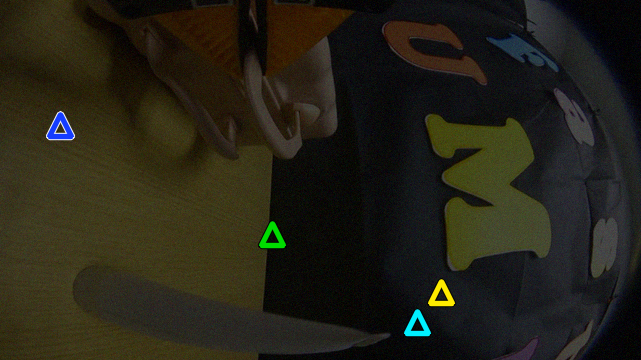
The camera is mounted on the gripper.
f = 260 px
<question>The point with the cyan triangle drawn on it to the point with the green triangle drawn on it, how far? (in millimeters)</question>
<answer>About 376 mm.</answer>
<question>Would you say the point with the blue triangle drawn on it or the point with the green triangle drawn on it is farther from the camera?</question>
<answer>The point with the green triangle drawn on it.</answer>
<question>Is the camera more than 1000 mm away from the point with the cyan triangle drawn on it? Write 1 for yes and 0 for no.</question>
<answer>0</answer>
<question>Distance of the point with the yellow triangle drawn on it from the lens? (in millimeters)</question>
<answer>About 429 mm.</answer>
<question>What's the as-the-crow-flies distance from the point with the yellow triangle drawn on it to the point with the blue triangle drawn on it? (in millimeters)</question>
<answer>About 600 mm.</answer>
